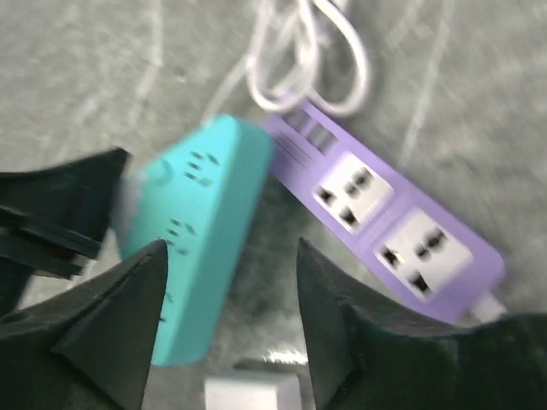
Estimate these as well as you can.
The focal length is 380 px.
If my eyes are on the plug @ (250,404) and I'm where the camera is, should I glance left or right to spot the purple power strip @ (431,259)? Right.
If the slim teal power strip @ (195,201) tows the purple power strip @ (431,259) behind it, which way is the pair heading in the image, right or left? Left.
